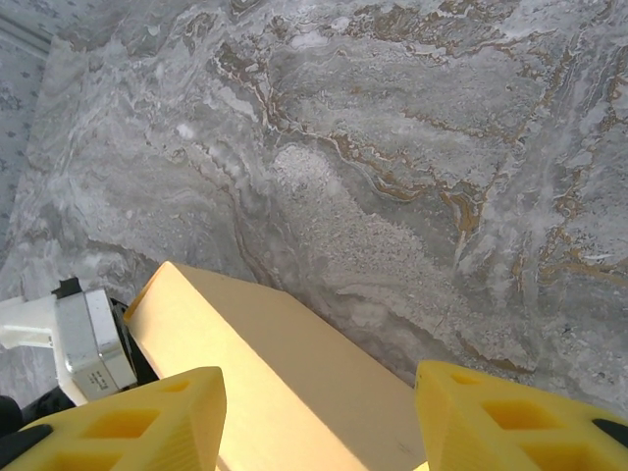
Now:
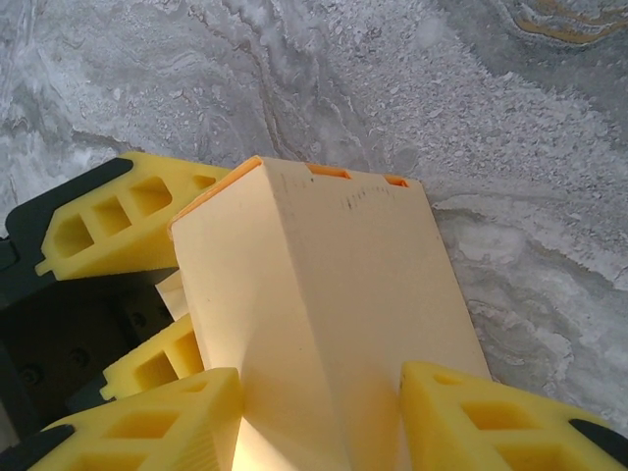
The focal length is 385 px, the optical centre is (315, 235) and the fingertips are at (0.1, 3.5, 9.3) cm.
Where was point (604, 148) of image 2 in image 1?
[421, 256]
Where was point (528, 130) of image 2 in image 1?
[385, 245]
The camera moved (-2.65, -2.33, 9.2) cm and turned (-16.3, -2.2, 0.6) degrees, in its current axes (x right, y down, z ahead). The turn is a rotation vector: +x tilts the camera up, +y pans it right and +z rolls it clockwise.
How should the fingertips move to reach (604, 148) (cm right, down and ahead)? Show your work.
In image 1: (421, 256)
Lens distortion: small
Without the rotation = (421, 256) rotated by (16.3, 2.2, -0.6) degrees = (440, 143)
Parallax in x = 440 − 604 = -164 px
Pixels from centre = 440 − 315 = 125 px
Depth = (focal length × move right − pixels from centre × move ahead) ÷ parallax = (385 × (-2.65) − 125 × 9.2) ÷ (-164) = (-1020.25 − 1150) ÷ (-164) = -2170.25 ÷ (-164) = 13.2 cm
Right of the camera ≈ 10.1 cm
Down from the camera ≈ -3.0 cm
From the fingertips = (right, down, depth) − fingertips = (10.1, -3.0, 13.2) − (0.1, 3.5, 9.3) = (10.0, -6.5, 3.9) cm
Would closing now pinch that exact spot? no
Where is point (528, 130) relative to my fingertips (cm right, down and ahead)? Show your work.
In image 1: (385, 245)
Lens distortion: small
Without the rotation = (385, 245) rotated by (16.3, 2.2, -0.6) degrees = (403, 132)
Parallax in x = 403 − 528 = -125 px
Pixels from centre = 403 − 315 = 88 px
Depth = (focal length × move right − pixels from centre × move ahead) ÷ parallax = (385 × (-2.65) − 88 × 9.2) ÷ (-125) = (-1020.25 − 809.6) ÷ (-125) = -1829.85 ÷ (-125) = 14.6 cm
Right of the camera ≈ 8.2 cm
Down from the camera ≈ -4.1 cm
From the fingertips = (right, down, depth) − fingertips = (8.2, -4.1, 14.6) − (0.1, 3.5, 9.3) = (8.1, -7.6, 5.3) cm
Would closing now pinch that exact spot? no
